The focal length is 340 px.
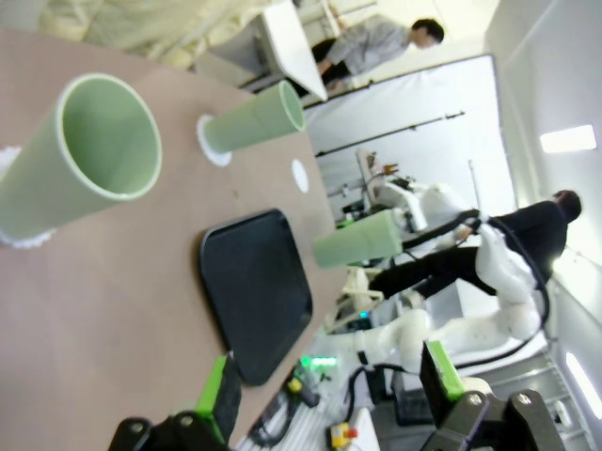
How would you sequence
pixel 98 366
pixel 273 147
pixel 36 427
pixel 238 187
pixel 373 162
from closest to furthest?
pixel 36 427, pixel 98 366, pixel 238 187, pixel 273 147, pixel 373 162

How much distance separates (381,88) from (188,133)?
242.1 cm

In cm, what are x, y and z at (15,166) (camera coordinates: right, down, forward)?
(-19.7, -4.5, 17.4)

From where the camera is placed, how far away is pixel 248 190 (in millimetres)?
667

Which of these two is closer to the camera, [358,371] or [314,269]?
[314,269]

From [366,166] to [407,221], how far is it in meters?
1.57

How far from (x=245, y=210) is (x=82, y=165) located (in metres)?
0.41

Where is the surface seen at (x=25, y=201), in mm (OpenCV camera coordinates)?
(-190, -20, 181)

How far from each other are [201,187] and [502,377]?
13.503ft

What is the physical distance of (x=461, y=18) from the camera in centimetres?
315.7

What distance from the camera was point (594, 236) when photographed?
2.23m

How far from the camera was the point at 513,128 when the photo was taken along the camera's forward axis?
3.37 m

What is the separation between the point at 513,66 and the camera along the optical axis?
9.075 ft

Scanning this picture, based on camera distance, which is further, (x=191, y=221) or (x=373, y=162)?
(x=373, y=162)

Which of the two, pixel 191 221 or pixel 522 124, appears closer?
pixel 191 221

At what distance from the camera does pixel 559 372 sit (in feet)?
9.80

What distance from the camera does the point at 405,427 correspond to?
282.6 centimetres

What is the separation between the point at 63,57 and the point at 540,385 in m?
4.50

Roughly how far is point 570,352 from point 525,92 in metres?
2.96

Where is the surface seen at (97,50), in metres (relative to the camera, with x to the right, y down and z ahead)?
(-0.275, -0.244, 0.357)

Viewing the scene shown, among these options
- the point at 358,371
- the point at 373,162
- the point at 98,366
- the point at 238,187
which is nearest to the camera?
the point at 98,366

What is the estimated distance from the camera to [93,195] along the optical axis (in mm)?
171

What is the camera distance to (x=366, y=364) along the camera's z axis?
1.01 meters
